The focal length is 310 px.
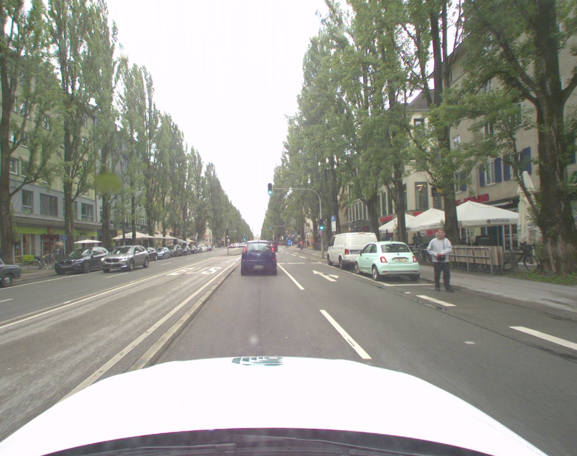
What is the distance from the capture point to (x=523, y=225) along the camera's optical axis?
15.3 meters

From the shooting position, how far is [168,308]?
21.3 feet

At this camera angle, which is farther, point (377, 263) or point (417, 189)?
point (417, 189)

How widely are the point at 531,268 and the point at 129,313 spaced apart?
1358cm

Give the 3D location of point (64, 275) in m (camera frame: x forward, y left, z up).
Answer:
(17.41, 13.74, -2.86)

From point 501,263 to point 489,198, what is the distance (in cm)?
1129

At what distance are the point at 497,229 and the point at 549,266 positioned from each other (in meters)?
14.1

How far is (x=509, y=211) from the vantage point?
60.2ft

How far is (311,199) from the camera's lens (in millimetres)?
47469

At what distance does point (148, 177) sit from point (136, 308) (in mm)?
45068

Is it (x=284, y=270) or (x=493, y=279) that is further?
(x=284, y=270)

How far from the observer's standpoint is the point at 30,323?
17.2 ft

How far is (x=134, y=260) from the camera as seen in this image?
61.8 ft

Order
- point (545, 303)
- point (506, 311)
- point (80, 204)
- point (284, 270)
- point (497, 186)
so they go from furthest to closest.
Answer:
point (80, 204) → point (497, 186) → point (284, 270) → point (545, 303) → point (506, 311)

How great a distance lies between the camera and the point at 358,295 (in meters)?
8.92

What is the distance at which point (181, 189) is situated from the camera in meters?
60.8

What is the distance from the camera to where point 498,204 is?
855 inches

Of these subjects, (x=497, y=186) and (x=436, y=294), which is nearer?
(x=436, y=294)

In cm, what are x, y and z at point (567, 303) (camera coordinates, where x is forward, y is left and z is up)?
(744, -594, -162)

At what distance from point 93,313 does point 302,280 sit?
314 inches

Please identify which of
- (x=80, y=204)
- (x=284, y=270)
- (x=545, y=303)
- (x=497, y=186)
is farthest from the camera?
(x=80, y=204)

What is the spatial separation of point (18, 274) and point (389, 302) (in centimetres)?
1553

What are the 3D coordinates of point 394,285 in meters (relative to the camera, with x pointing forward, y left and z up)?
(11.05, -3.50, -1.95)
